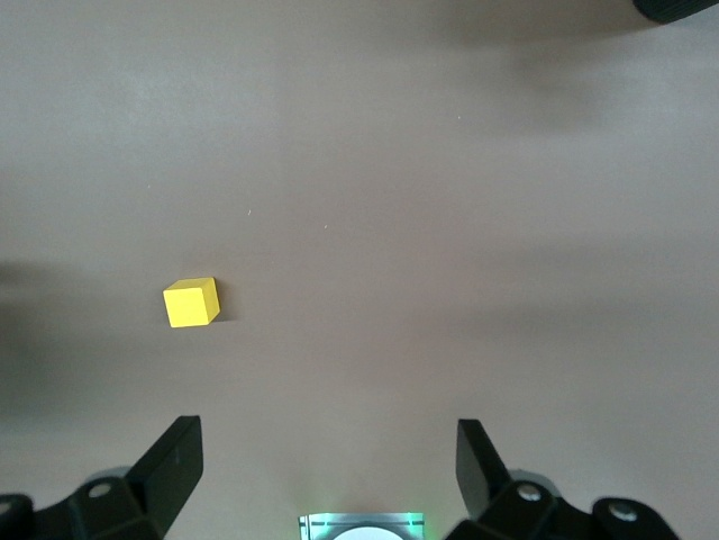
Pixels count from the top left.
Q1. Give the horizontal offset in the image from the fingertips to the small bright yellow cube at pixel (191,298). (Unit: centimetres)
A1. Left 20 centimetres.

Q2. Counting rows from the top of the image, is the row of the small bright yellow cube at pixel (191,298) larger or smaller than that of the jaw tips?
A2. Smaller.

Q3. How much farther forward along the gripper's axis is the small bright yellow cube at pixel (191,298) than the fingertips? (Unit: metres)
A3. 0.38 metres.

